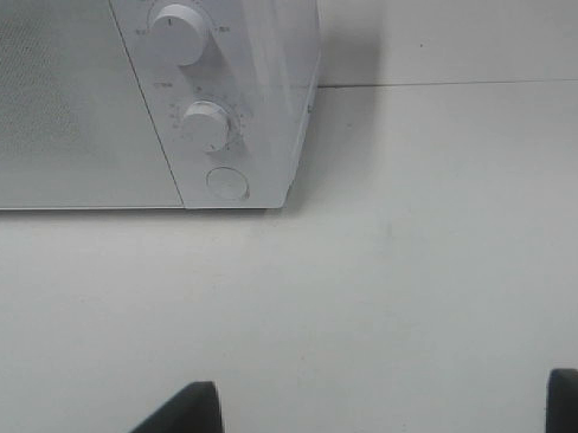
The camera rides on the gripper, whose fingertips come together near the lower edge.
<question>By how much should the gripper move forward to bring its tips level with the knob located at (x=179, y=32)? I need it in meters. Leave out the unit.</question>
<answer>0.339</answer>
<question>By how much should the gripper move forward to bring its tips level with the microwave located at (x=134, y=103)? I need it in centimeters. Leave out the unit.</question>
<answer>38.6</answer>
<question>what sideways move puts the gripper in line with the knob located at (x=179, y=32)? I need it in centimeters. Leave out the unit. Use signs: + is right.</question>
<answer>-12.6</answer>
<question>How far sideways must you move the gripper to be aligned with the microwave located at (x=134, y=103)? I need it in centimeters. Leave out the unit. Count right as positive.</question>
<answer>-18.0</answer>
